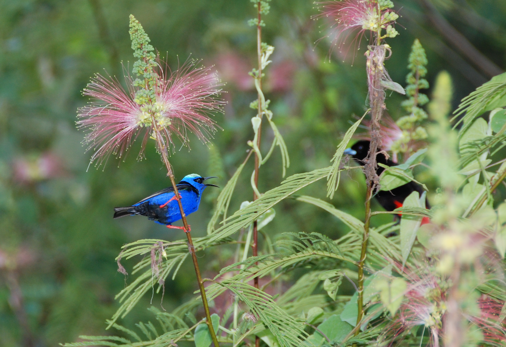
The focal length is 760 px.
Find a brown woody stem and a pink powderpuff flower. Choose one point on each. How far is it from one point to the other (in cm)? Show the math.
Brown woody stem: pixel (371, 158), depth ≈ 72.3 cm
Pink powderpuff flower: pixel (132, 122), depth ≈ 76.2 cm
Difference across the image ≈ 23.5 cm
Depth difference = 76.2 - 72.3 = 3.9 cm
Total distance = √(difference across the image² + depth difference²) = √(23.5² + 3.9²) = 23.8 cm
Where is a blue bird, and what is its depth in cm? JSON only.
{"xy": [169, 202], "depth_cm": 80.4}
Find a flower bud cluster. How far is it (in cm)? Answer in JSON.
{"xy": [413, 102], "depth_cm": 93.7}
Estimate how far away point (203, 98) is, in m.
0.801
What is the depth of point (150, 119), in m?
0.727
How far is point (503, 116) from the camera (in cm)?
84.1
